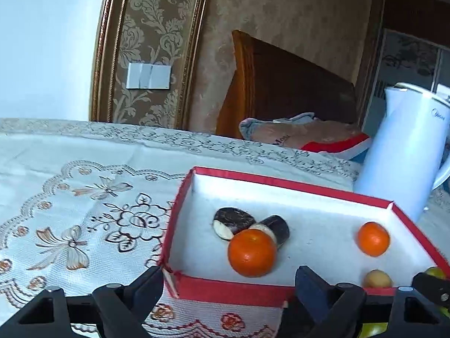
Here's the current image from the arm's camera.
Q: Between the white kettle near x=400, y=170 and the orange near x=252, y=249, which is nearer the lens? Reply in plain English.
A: Of the orange near x=252, y=249 and the white kettle near x=400, y=170, nearest the camera position is the orange.
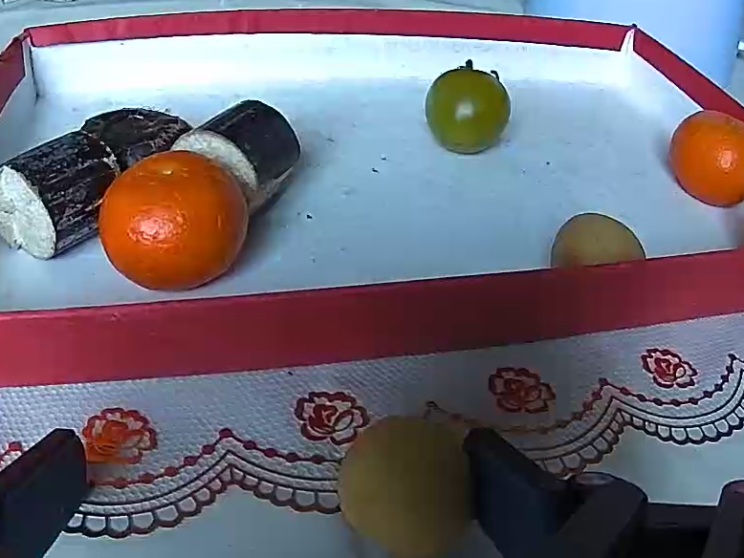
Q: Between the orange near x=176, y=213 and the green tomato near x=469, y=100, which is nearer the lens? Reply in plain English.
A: Of the green tomato near x=469, y=100 and the orange near x=176, y=213, nearest the camera position is the orange.
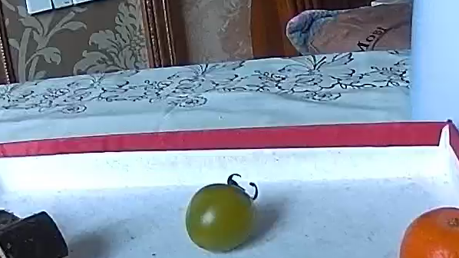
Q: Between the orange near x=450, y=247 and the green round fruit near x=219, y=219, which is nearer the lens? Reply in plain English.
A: Of the green round fruit near x=219, y=219 and the orange near x=450, y=247, nearest the camera position is the orange.
